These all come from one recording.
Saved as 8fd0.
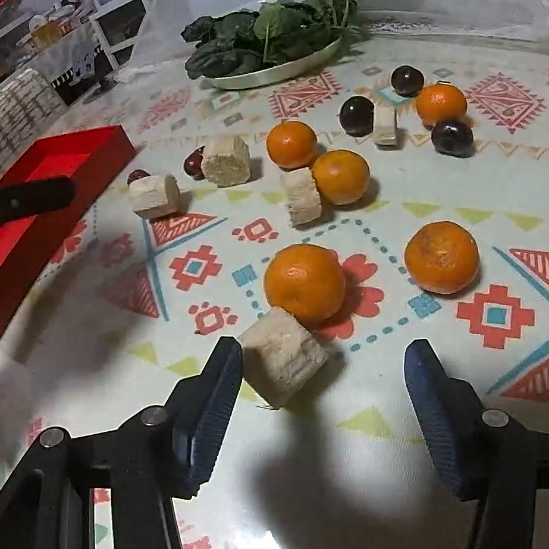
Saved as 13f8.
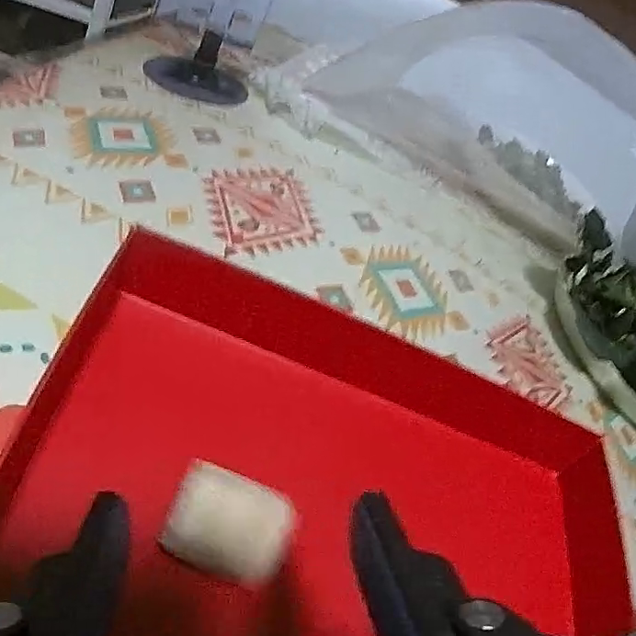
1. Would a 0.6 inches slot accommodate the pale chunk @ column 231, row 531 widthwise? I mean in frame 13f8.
No
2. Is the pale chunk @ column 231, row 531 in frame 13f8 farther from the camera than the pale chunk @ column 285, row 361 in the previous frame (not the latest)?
Yes
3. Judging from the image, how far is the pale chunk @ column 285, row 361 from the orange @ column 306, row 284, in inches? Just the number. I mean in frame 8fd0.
1.4
